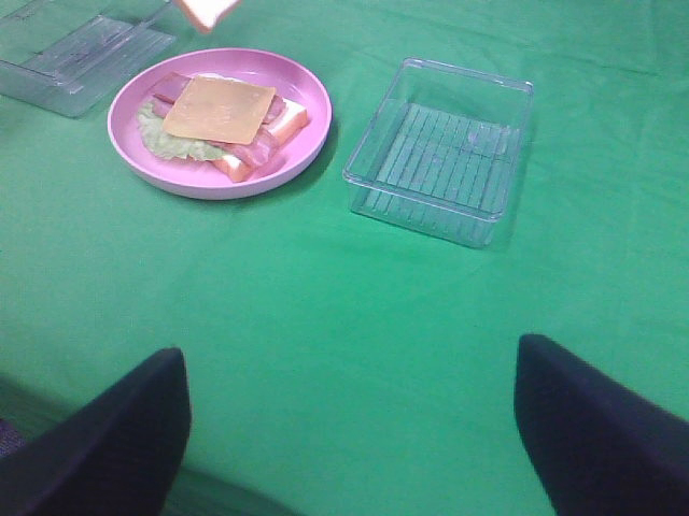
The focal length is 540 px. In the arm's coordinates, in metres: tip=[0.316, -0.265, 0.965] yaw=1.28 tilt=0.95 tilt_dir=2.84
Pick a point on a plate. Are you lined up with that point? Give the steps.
Plate: at (187, 177)
Where the gripper would land, going straight down: (322, 514)
Error right in the image ≈ -0.125 m
Error up in the image ≈ 0.270 m
Image right, in the arm's axes = (cos(yaw), sin(yaw)) = (cos(1.28), sin(1.28)) = (0.287, 0.958)
Image up, in the arm's axes = (-sin(yaw), cos(yaw)) = (-0.958, 0.287)
Move = error right × image right + error up × image up = -0.125 × (0.287, 0.958) + 0.270 × (-0.958, 0.287) = (-0.295, -0.042) m
New position = tip + move = (0.316, -0.265) + (-0.295, -0.042) = (0.021, -0.307) m
Length of the move = √((-0.295)² + (-0.042)²) = 0.298 m
Lined up (within 0.02 m)? 0.298 ≥ 0.02, so no
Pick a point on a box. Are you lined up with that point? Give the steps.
Box: at (432, 166)
Where the gripper would land, going straight down: (322, 514)
Error right in the image ≈ 0.099 m
Error up in the image ≈ 0.300 m
Image right, in the arm's axes = (cos(yaw), sin(yaw)) = (cos(1.28), sin(1.28)) = (0.287, 0.958)
Image up, in the arm's axes = (-sin(yaw), cos(yaw)) = (-0.958, 0.287)
Move = error right × image right + error up × image up = 0.099 × (0.287, 0.958) + 0.300 × (-0.958, 0.287) = (-0.259, 0.181) m
New position = tip + move = (0.316, -0.265) + (-0.259, 0.181) = (0.057, -0.084) m
Length of the move = √((-0.259)² + 0.181²) = 0.316 m
Lined up (within 0.02 m)? 0.316 ≥ 0.02, so no
